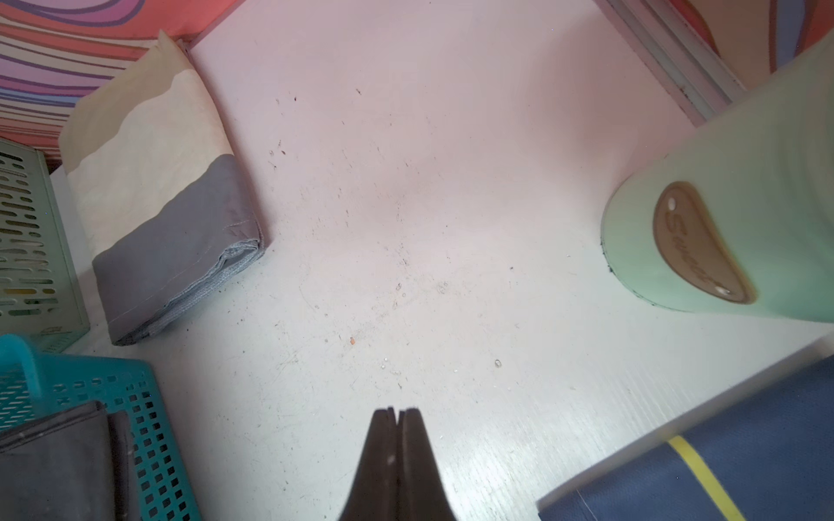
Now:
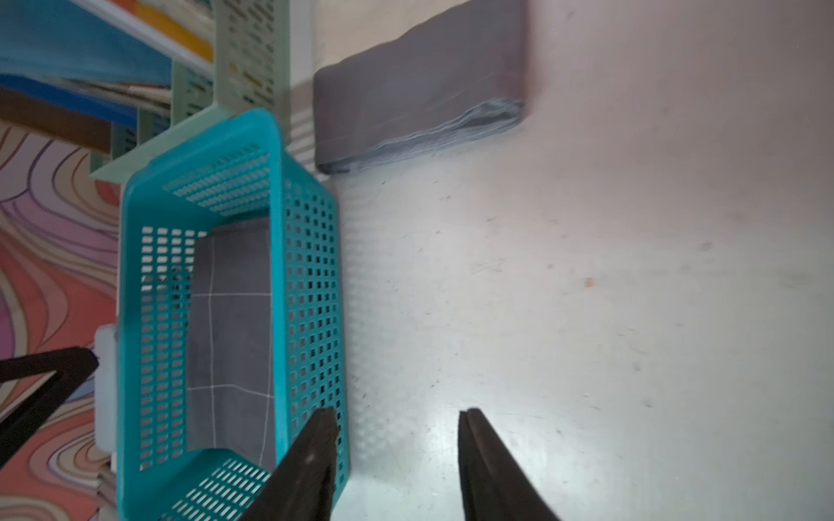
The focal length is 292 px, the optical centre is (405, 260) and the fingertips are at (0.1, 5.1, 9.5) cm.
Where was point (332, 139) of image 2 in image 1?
[121, 315]
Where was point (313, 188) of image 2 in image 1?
[107, 371]
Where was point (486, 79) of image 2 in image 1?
[222, 231]
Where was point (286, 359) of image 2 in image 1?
out of view
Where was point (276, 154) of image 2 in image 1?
[31, 370]
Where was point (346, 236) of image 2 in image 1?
[170, 390]
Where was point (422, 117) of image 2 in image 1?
[195, 269]
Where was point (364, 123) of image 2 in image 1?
[148, 290]
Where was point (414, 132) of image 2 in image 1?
[190, 284]
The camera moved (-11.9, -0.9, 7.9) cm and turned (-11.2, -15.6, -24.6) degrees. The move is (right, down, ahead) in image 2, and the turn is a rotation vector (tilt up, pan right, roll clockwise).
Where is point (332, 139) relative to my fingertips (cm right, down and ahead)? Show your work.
In image 1: (121, 315)
Lens distortion: small
Corrected for the turn = (121, 315) rotated by (11.2, 15.6, 24.6) degrees = (254, 167)
Parallax in x = 254 − 332 = -78 px
Pixels from centre = 254 − 405 = -151 px
Depth = (focal length × move right − pixels from centre × move ahead) / parallax = (292 × (-11.9) − (-151) × 7.9) / (-78) = (-3474.8 − (-1192.9)) / (-78) = -2281.9 / (-78) = 29.3 cm
Right of the camera ≈ -7.2 cm
Down from the camera ≈ -11.3 cm
From the fingertips = (right, down, depth) − fingertips = (-7.2, -11.3, 29.3) − (0.1, 5.1, 9.5) = (-7.3, -16.4, 19.8) cm
Between the fingers? no
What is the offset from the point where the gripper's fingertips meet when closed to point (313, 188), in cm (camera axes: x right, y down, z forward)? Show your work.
In image 1: (107, 371)
Lens distortion: small
Corrected for the turn = (107, 371) rotated by (11.2, 15.6, 24.6) degrees = (234, 206)
Parallax in x = 234 − 313 = -79 px
Pixels from centre = 234 − 405 = -171 px
Depth = (focal length × move right − pixels from centre × move ahead) / parallax = (292 × (-11.9) − (-171) × 7.9) / (-79) = (-3474.8 − (-1350.9)) / (-79) = -2123.9 / (-79) = 26.9 cm
Right of the camera ≈ -8.4 cm
Down from the camera ≈ -6.2 cm
From the fingertips = (right, down, depth) − fingertips = (-8.4, -6.2, 26.9) − (0.1, 5.1, 9.5) = (-8.5, -11.3, 17.4) cm
Between the fingers? no
